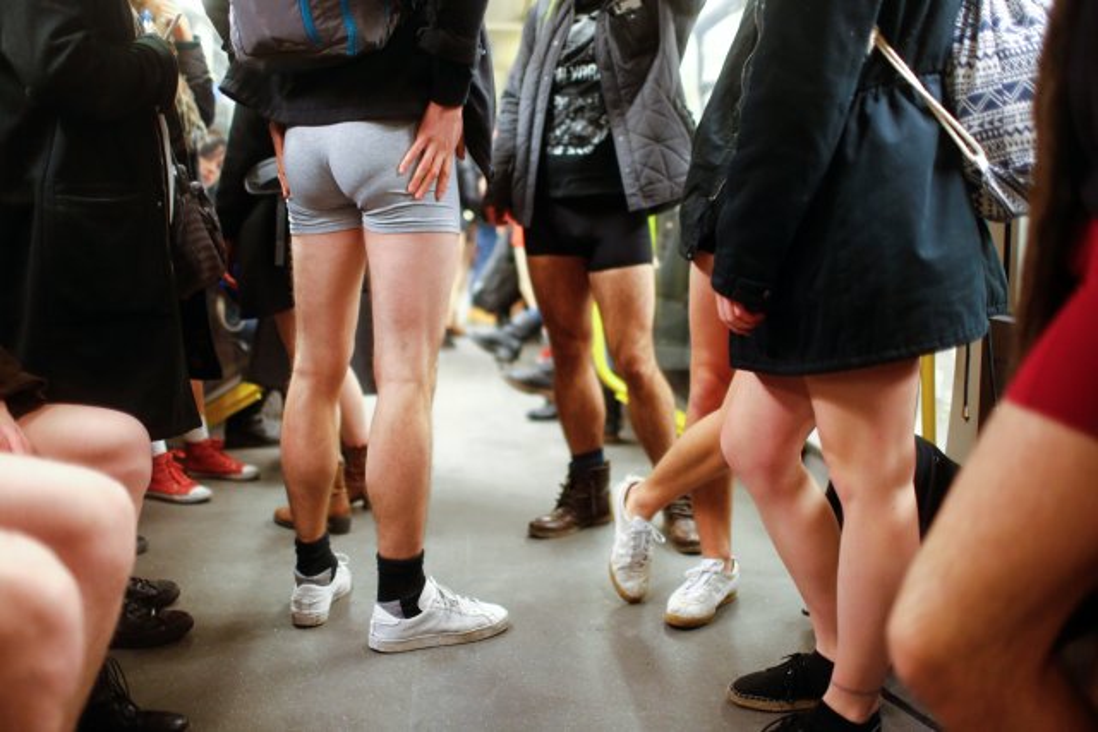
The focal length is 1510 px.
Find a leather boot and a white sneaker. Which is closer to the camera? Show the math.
Leather boot: at (577, 504), depth ≈ 374.1 cm
White sneaker: at (436, 623), depth ≈ 296.2 cm
Depths: 296.2 < 374.1
Answer: white sneaker
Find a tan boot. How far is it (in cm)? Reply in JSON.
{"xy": [333, 508], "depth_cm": 368.1}
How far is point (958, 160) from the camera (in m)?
2.353
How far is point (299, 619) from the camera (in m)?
3.069
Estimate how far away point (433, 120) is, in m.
2.772
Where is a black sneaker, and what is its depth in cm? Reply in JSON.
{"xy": [784, 684], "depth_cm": 270.8}
